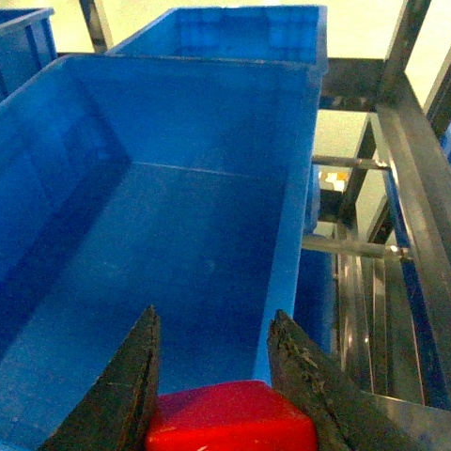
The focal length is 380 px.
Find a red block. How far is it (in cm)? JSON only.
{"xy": [243, 415], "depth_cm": 7.2}
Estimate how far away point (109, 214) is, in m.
0.515
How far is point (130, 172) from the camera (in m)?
0.571
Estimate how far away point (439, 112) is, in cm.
77.9
